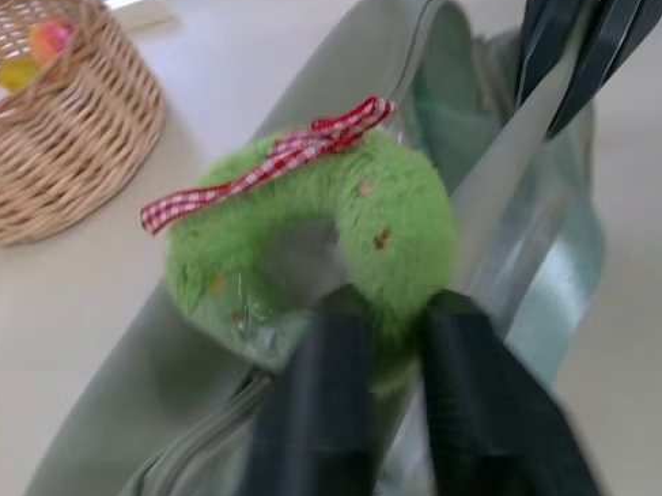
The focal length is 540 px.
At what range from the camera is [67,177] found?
37.1 centimetres

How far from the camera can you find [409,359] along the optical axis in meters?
0.090

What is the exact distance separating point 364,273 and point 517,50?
105mm

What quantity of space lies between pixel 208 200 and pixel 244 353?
31 millimetres

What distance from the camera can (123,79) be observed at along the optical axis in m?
0.391

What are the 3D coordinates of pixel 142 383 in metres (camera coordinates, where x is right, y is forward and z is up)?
(-0.043, 0.121, -0.031)

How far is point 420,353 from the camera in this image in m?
0.086

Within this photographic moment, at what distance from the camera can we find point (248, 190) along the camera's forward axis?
10.8 cm

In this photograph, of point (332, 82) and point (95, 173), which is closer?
point (332, 82)

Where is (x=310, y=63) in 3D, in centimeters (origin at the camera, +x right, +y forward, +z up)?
(-0.6, 16.3, 5.6)

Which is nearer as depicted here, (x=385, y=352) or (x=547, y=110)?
(x=385, y=352)

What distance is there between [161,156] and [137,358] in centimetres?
31.7

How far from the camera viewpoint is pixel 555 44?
150 mm

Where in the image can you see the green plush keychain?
(311, 241)

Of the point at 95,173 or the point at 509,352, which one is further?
the point at 95,173

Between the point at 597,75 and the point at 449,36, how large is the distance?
0.046 m

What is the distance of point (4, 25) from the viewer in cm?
44.8

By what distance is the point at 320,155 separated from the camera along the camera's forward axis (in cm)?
10.4
